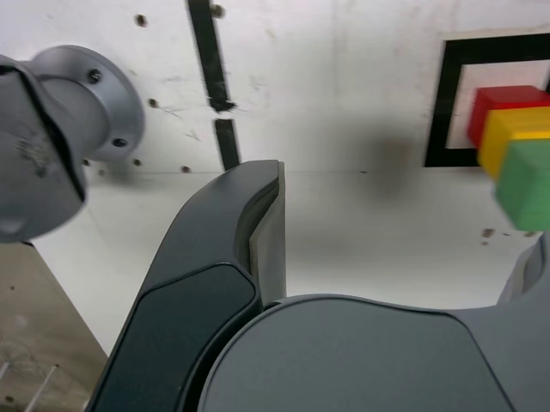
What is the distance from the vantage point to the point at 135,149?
33.3cm

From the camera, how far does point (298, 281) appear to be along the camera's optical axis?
1.334ft

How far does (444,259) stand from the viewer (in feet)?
1.177

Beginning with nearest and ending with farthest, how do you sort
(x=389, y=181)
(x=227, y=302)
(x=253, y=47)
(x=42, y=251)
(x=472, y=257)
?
1. (x=227, y=302)
2. (x=253, y=47)
3. (x=389, y=181)
4. (x=472, y=257)
5. (x=42, y=251)

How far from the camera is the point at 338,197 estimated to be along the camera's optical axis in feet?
1.092

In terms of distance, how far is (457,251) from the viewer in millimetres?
350

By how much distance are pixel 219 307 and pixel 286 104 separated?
24.5 cm

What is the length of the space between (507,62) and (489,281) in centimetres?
23.5

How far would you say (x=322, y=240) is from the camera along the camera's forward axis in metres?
0.367

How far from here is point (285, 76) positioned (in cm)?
27.2

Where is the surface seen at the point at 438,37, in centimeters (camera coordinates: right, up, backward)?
(12.1, 12.3, -24.1)

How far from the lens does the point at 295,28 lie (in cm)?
25.1

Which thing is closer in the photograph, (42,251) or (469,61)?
(469,61)

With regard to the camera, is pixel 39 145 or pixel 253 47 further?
pixel 253 47

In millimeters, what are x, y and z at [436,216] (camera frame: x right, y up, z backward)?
(162, -10, -330)

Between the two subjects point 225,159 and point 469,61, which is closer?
point 469,61

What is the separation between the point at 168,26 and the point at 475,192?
303mm

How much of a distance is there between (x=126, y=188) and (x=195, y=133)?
11.0cm

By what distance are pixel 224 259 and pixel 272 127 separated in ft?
0.782

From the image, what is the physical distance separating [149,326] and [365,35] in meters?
0.254

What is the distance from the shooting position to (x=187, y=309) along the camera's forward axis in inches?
2.65

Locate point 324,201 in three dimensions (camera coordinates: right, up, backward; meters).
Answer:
(0.052, 0.005, -0.337)

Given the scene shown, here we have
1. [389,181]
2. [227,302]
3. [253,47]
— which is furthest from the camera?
[389,181]
